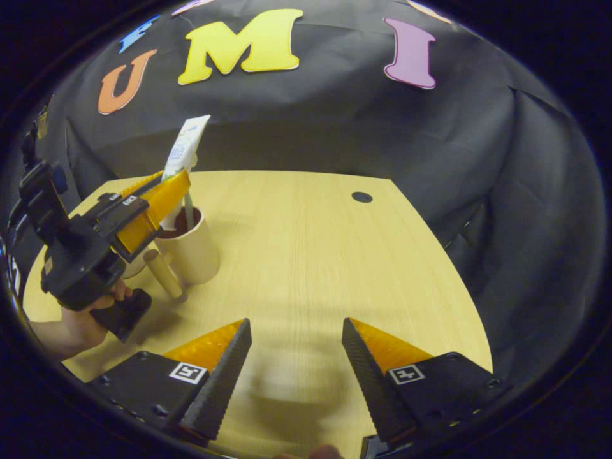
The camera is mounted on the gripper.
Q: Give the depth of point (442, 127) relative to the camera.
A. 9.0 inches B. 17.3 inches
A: B
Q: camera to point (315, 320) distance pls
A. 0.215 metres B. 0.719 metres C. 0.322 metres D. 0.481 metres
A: A
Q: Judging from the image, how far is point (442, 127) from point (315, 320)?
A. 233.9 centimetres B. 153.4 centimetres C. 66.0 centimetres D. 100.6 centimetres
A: C
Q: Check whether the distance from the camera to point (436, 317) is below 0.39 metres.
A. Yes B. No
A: A
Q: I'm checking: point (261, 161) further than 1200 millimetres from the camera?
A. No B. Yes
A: A
